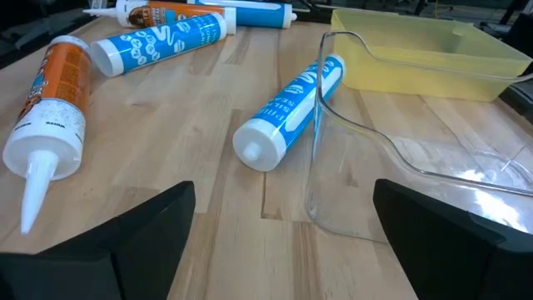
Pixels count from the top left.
Query: Distance and direction, both horizontal and vertical, from the gripper's aim to the orange label located at (62, 82) (cm)? Reply in plain English.
Result: Before approaching the orange label located at (62, 82), the arm must first move 21.2 centimeters left and 2.3 centimeters up.
Query: Advance the TCP 8 centimeters along its approach direction: would it remain short of the orange label located at (62, 82)? Reply YES or NO.
Result: YES
